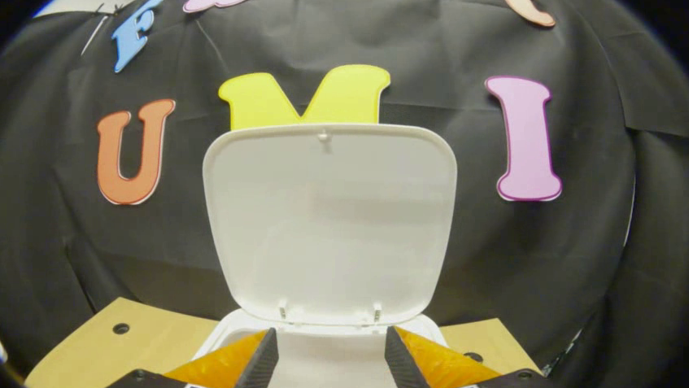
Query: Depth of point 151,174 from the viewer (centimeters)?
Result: 49.5 centimeters
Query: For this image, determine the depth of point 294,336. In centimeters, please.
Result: 19.3 centimeters
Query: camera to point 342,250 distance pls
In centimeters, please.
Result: 19.2 centimeters
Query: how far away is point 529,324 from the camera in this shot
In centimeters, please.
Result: 49.1 centimeters
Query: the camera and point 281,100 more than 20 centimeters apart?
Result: yes
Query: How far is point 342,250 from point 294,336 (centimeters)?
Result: 10.2 centimeters
